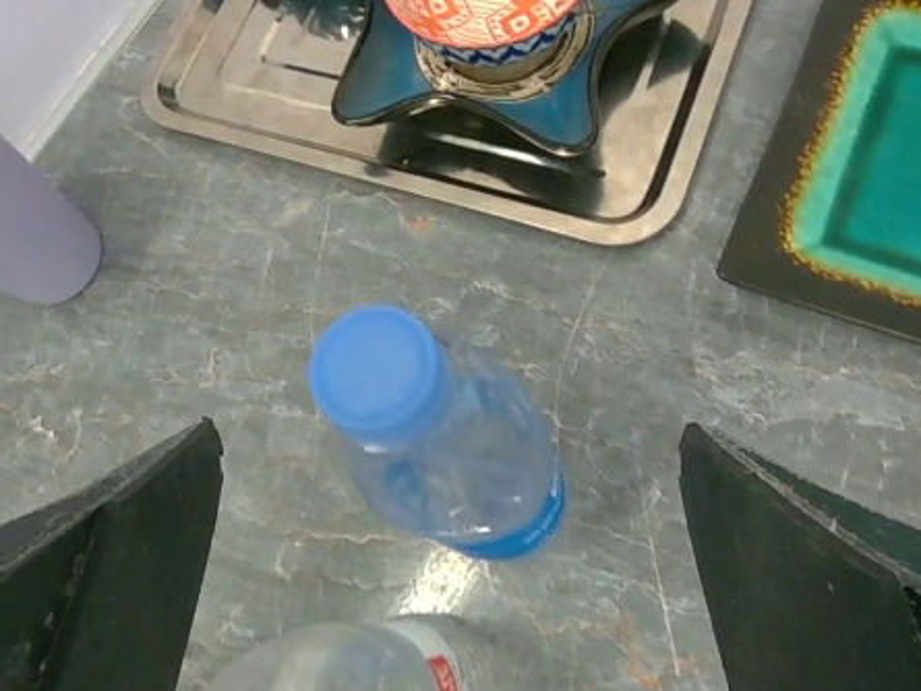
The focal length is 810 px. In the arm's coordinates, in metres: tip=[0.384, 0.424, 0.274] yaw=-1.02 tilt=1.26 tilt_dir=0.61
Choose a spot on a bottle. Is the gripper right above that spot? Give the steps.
Bottle: pixel (452, 456)
Going straight down, the gripper lands at: (558, 576)
Gap right in the image: about -0.013 m
Gap up in the image: about 0.015 m
Image right, in the arm's axes = (cos(yaw), sin(yaw)) = (cos(-1.02), sin(-1.02)) = (0.523, -0.852)
Image up, in the arm's axes = (-sin(yaw), cos(yaw)) = (0.852, 0.523)
Move = gap right * image right + gap up * image up = -0.013 * (0.523, -0.852) + 0.015 * (0.852, 0.523) = (0.006, 0.019) m
New position = tip + move = (0.384, 0.424) + (0.006, 0.019) = (0.390, 0.443) m
Distance to move = sqrt(0.006^2 + 0.019^2) = 0.01992 m
Lined up (within 0.02 m)? 0.01992 < 0.02, so yes
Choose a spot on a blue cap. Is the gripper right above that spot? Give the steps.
Blue cap: pixel (377, 373)
Going straight down, the gripper lands at: (558, 576)
Gap right in the image: about -0.023 m
Gap up in the image: about 0.026 m
Image right, in the arm's axes = (cos(yaw), sin(yaw)) = (cos(-1.02), sin(-1.02)) = (0.523, -0.852)
Image up, in the arm's axes = (-sin(yaw), cos(yaw)) = (0.852, 0.523)
Move = gap right * image right + gap up * image up = -0.023 * (0.523, -0.852) + 0.026 * (0.852, 0.523) = (0.010, 0.033) m
New position = tip + move = (0.384, 0.424) + (0.010, 0.033) = (0.394, 0.457) m
Distance to move = sqrt(0.010^2 + 0.033^2) = 0.034 m
Lined up (within 0.02 m)? 0.034 >= 0.02, so no
